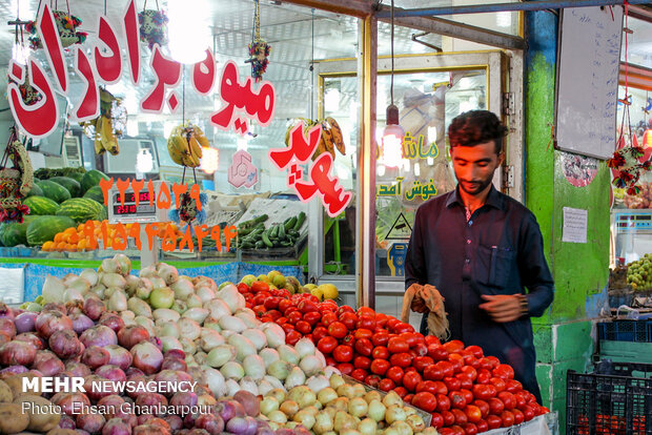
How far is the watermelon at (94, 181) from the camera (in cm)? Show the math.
Opposite edges: (81, 188), (107, 175)
True size ≈ 31.0 cm
Size in the image = sqrt((107 - 81)^2 + (188 - 175)^2) = 29 px
Focal length ≈ 600 px
Distance from the camera = focal length * true size / size in the image = 600 * 31.0 / 29 = 641.4 cm
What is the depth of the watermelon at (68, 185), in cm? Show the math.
Opposite edges: (55, 176), (80, 196)
True size ≈ 33.5 cm
Size in the image = sqrt((80 - 55)^2 + (196 - 176)^2) = 32 px
Distance from the camera = focal length * true size / size in the image = 600 * 33.5 / 32 = 628.1 cm
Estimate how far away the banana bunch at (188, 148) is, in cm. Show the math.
Opposite edges: (189, 123), (189, 167)
True size ≈ 27.9 cm
Size in the image = 167 - 123 = 44 px
Distance from the camera = focal length * true size / size in the image = 600 * 27.9 / 44 = 380.5 cm
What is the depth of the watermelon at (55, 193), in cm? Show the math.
Opposite edges: (36, 182), (68, 198)
True size ≈ 36.5 cm
Size in the image = sqrt((68 - 36)^2 + (198 - 182)^2) = 36 px
Distance from the camera = focal length * true size / size in the image = 600 * 36.5 / 36 = 608.3 cm
